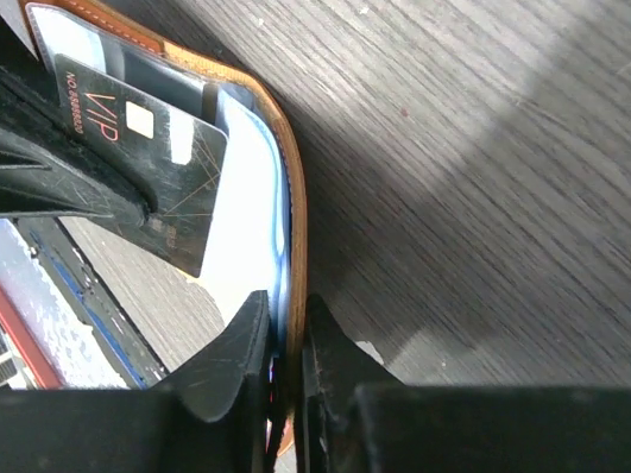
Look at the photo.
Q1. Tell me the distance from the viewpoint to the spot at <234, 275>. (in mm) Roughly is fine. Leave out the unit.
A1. 176

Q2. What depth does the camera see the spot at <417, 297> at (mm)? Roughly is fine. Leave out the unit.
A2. 131

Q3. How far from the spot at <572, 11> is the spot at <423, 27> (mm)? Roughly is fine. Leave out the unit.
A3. 27

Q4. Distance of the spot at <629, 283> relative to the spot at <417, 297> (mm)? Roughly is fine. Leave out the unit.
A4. 50

